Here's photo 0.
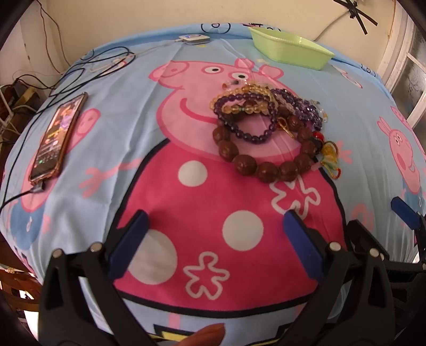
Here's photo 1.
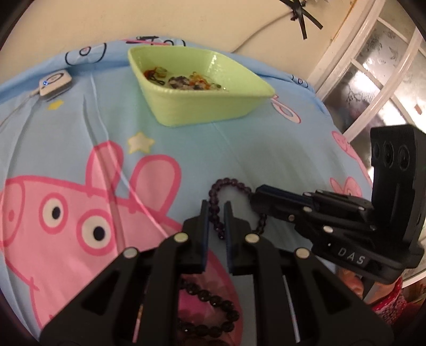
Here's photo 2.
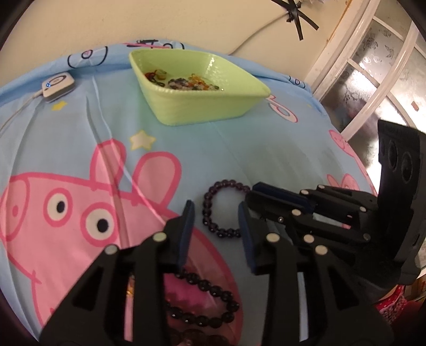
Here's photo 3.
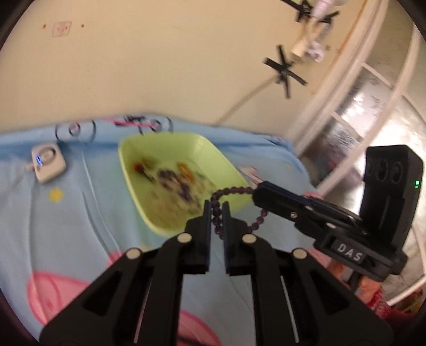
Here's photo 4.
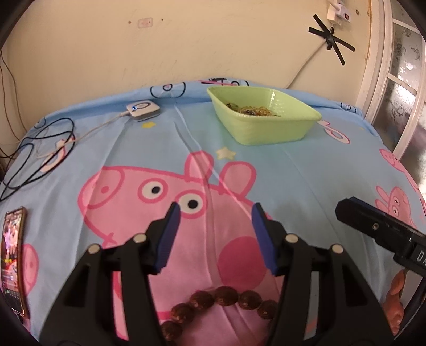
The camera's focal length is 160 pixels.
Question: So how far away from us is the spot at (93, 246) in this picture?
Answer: 6.1 cm.

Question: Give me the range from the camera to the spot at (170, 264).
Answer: 11.2 cm.

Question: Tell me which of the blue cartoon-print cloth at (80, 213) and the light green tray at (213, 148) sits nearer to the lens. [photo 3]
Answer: The blue cartoon-print cloth.

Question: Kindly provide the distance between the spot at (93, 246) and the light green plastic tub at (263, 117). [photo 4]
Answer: 20.5 cm.

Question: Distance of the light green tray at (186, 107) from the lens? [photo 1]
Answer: 14.1 cm.

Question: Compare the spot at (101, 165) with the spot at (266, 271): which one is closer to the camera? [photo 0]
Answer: The spot at (266, 271).

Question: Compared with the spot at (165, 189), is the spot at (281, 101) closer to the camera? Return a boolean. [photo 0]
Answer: False

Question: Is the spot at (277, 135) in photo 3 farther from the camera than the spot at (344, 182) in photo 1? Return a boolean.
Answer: True

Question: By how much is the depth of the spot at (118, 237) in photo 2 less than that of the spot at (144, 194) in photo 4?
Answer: 6.7 cm.

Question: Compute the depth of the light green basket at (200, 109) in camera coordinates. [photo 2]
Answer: 16.4 cm.

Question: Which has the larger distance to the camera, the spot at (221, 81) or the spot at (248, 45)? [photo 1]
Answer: The spot at (248, 45).

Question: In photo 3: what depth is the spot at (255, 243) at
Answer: 7.2 cm.

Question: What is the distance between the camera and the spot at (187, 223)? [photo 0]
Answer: 11.0 cm.

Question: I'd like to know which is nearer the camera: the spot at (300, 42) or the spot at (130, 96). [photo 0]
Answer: The spot at (130, 96).

